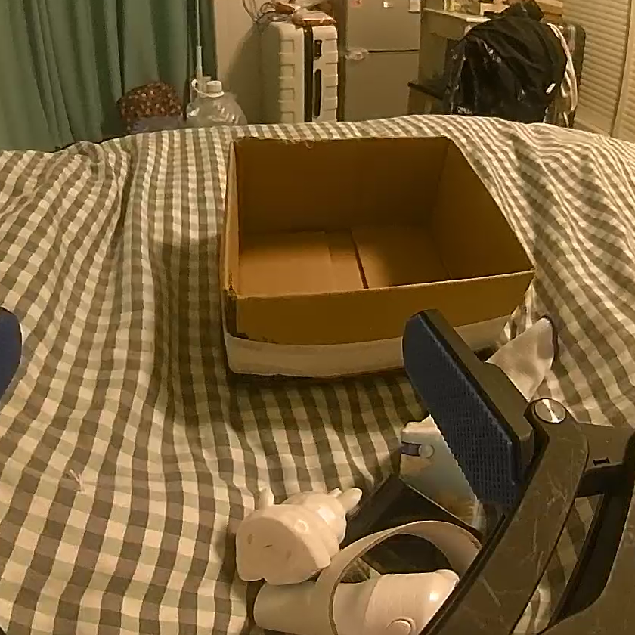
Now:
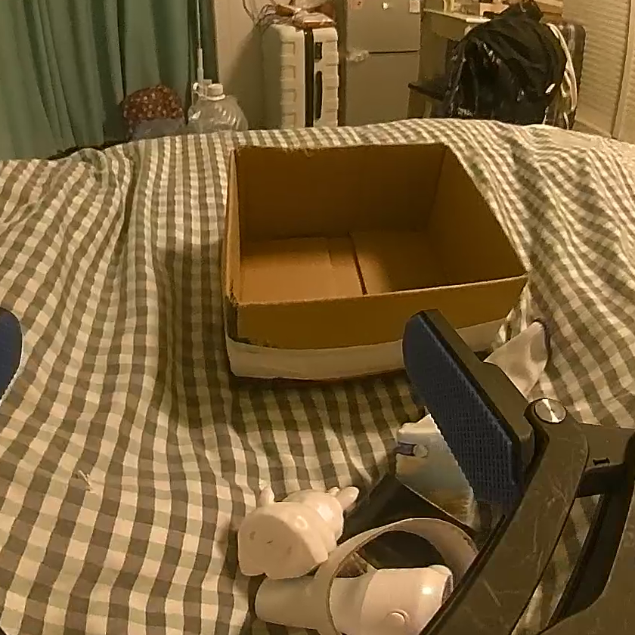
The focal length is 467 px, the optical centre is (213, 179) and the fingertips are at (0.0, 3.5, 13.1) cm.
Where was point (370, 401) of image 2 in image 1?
[372, 399]
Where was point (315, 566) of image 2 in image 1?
[317, 571]
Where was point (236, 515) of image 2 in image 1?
[234, 517]
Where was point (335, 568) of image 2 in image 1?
[338, 574]
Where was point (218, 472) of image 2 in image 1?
[215, 473]
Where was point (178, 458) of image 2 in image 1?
[174, 458]
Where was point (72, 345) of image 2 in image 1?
[65, 340]
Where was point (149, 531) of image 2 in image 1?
[143, 534]
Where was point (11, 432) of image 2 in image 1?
[0, 428]
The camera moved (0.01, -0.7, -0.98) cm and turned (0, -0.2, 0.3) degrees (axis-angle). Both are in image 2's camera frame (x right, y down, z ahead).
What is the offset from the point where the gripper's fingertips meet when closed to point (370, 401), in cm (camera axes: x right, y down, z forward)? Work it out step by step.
Match in image 1: (372, 399)
Lens distortion: too large to triangulate
Estimated depth: about 31.7 cm
Right of the camera: about 12.2 cm
Down from the camera: about 17.1 cm
Offset = (right, down, depth) - fingertips = (12.2, 17.1, 31.7) - (0.0, 3.5, 13.1) = (12.2, 13.6, 18.6) cm
Between the fingers? no
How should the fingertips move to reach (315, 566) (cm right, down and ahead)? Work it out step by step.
Match in image 1: (317, 571)
Lens distortion: too large to triangulate
Estimated depth: about 17.5 cm
Right of the camera: about 5.3 cm
Down from the camera: about 20.1 cm
Offset = (right, down, depth) - fingertips = (5.3, 20.1, 17.5) - (0.0, 3.5, 13.1) = (5.3, 16.6, 4.4) cm
Between the fingers? no
